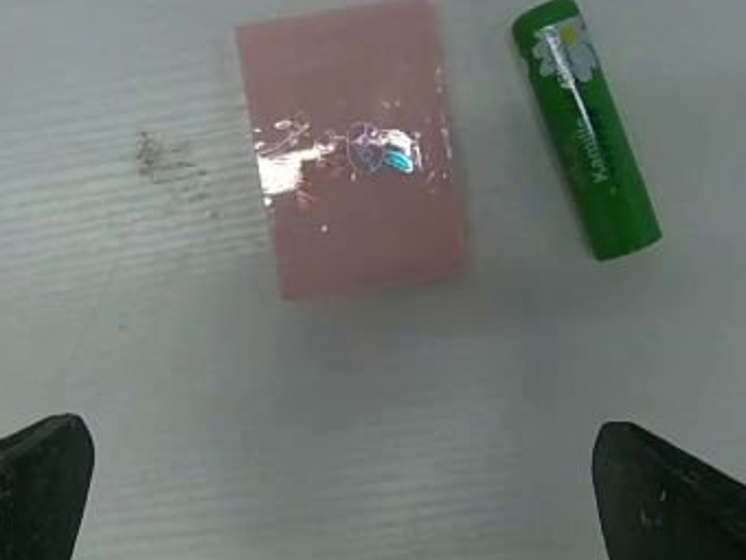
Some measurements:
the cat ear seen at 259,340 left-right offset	no cat ear in this image
